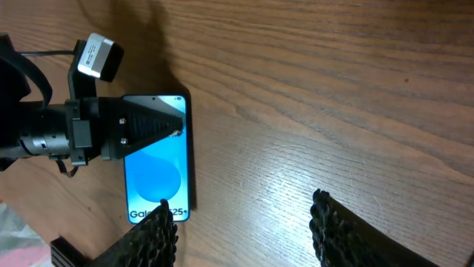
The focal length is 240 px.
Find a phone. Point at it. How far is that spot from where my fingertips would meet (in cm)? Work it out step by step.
Where the fingertips would meet: pixel (234, 220), depth ≈ 9.5 cm
Phone: pixel (158, 166), depth ≈ 29.1 cm
Forward = object depth - fingertip depth = 29.1 - 9.5 = 19.6 cm
Right of the fingertips ≈ -9.2 cm
Down from the fingertips ≈ 0.6 cm
Straight-line distance = √(forward² + right² + down²) = √(19.6² + (-9.2)² + 0.6²) = 21.7 cm
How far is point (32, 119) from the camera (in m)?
0.238
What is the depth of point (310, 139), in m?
0.222
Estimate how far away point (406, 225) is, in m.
0.194
